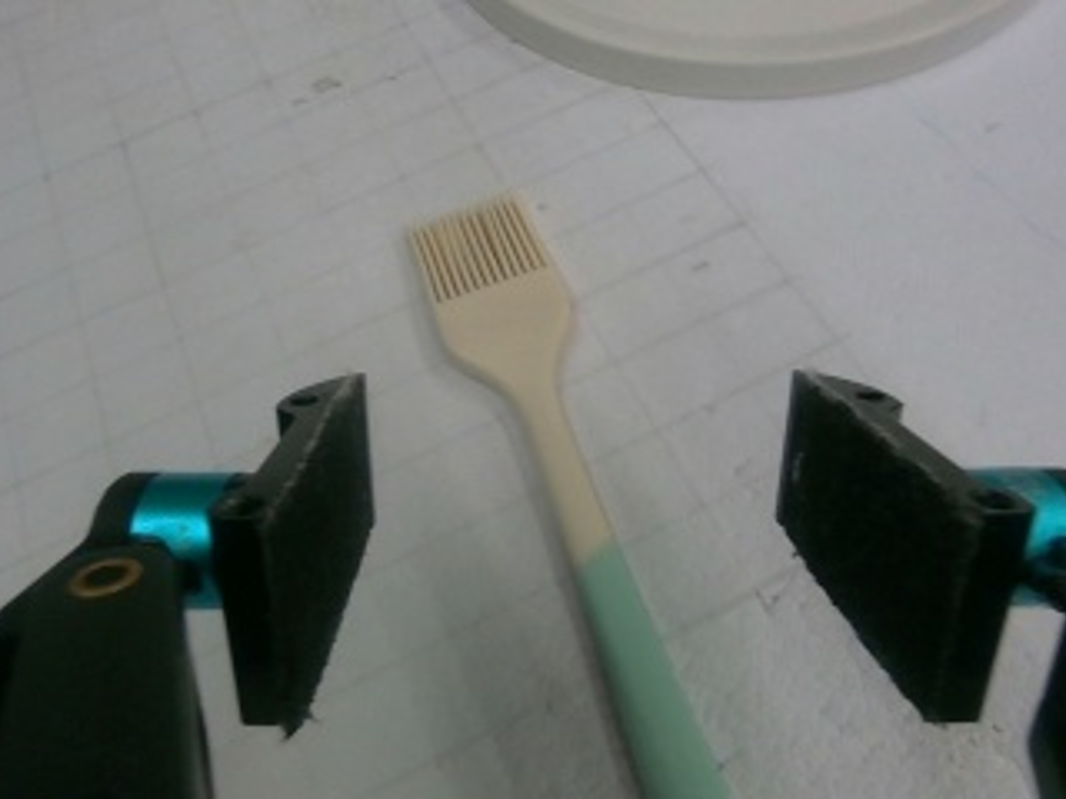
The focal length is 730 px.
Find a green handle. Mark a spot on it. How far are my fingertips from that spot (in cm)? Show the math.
Where the fingertips would meet: pixel (561, 439), depth: about 11.2 cm
Green handle: pixel (641, 714), depth: about 13.6 cm
Forward = object depth - fingertip depth = 13.6 - 11.2 = 2.4 cm
Right of the fingertips: about 1.7 cm
Down from the fingertips: about 5.3 cm
Distance = sqrt(forward^2 + right^2 + down^2) = sqrt(2.4^2 + 1.7^2 + 5.3^2) = 6.1 cm
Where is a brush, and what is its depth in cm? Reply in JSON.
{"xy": [491, 274], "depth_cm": 17.7}
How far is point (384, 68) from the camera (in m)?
0.22
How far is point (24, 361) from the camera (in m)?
0.19
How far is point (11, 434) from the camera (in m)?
0.18
